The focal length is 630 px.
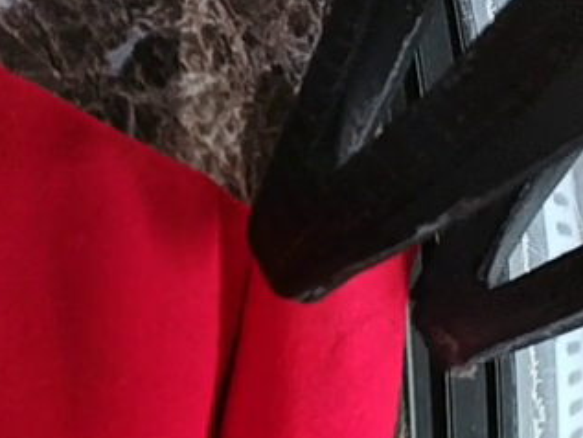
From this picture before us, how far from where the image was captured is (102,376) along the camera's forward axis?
0.246ft

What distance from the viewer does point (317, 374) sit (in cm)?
8.6

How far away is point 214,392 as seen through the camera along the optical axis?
0.287ft

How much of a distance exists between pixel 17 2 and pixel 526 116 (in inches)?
2.76

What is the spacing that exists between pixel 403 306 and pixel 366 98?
3.6 centimetres

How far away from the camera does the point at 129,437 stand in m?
0.076

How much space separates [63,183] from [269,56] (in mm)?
57

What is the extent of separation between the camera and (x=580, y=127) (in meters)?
0.053

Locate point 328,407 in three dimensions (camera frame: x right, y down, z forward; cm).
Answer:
(0.5, 2.6, 8.5)

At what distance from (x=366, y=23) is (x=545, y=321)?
4.9 centimetres

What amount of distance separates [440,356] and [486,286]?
0.014 m

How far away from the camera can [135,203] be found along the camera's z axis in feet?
0.276

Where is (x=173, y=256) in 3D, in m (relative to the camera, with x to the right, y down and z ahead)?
(-0.016, 0.005, 0.087)

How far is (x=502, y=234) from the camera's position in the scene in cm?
9.7

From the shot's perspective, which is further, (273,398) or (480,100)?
(273,398)

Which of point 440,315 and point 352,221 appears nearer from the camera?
point 352,221

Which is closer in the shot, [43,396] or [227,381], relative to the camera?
[43,396]

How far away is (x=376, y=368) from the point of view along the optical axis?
9.1 centimetres

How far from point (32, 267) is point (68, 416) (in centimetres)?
1.9

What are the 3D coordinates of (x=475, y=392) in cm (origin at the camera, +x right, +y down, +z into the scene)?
(4.9, 4.6, 15.9)

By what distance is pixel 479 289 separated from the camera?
9.5cm
